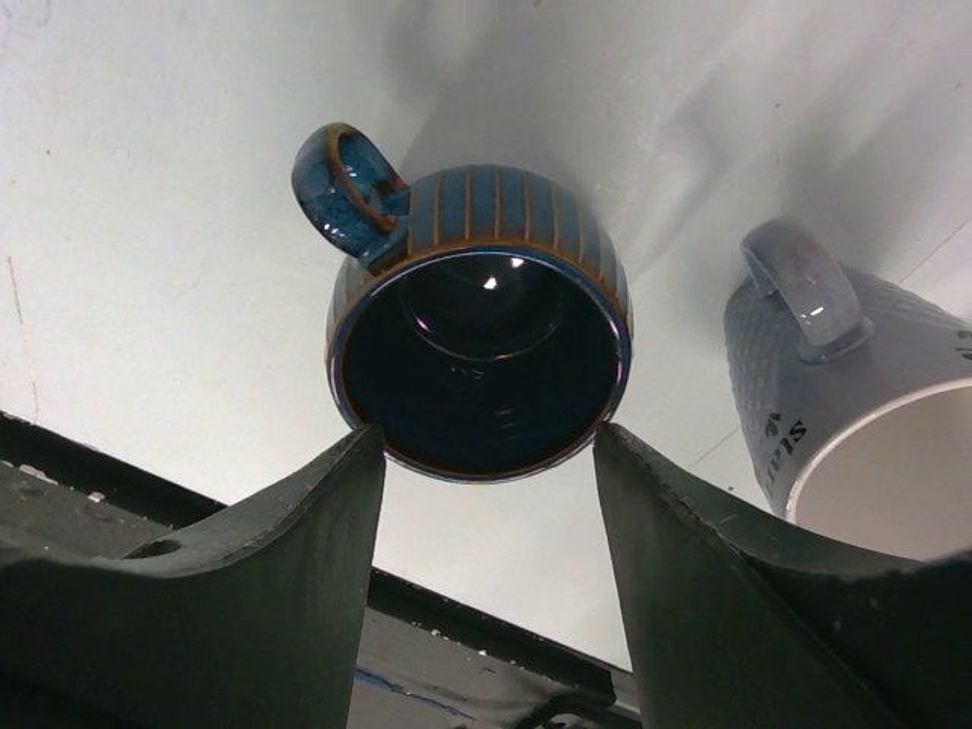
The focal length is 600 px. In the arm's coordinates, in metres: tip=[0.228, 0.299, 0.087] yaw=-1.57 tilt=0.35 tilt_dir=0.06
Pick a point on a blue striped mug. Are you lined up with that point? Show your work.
Blue striped mug: pixel (477, 327)
Going straight down, the gripper lands at: (487, 311)
Gap right in the picture: about -0.003 m
Gap up in the picture: about -0.006 m
Picture right, in the arm's axes = (cos(yaw), sin(yaw)) = (cos(-1.57), sin(-1.57)) = (0.001, -1.000)
Picture up, in the arm's axes = (-sin(yaw), cos(yaw)) = (1.000, 0.001)
Move = gap right * picture right + gap up * picture up = -0.003 * (0.001, -1.000) + (-0.006) * (1.000, 0.001) = (-0.006, 0.003) m
Goal = tip + move = (0.228, 0.299) + (-0.006, 0.003) = (0.222, 0.302) m
Distance to move = sqrt((-0.006)^2 + 0.003^2) = 0.007 m
Lined up (within 0.02 m)? 0.007 < 0.02, so yes
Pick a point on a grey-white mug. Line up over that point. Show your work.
Grey-white mug: pixel (852, 410)
Going straight down, the gripper lands at: (487, 311)
Gap right in the picture: about 0.082 m
Gap up in the picture: about 0.014 m (measured parallel to the ground, though from here the point appears below the landing spot)
Picture right, in the arm's axes = (cos(yaw), sin(yaw)) = (cos(-1.57), sin(-1.57)) = (0.001, -1.000)
Picture up, in the arm's axes = (-sin(yaw), cos(yaw)) = (1.000, 0.001)
Move = gap right * picture right + gap up * picture up = 0.082 * (0.001, -1.000) + 0.014 * (1.000, 0.001) = (0.014, -0.082) m
Goal = tip + move = (0.228, 0.299) + (0.014, -0.082) = (0.242, 0.217) m
Distance to move = sqrt(0.014^2 + (-0.082)^2) = 0.083 m
Lined up to begin with (within 0.02 m)? 0.083 >= 0.02, so no
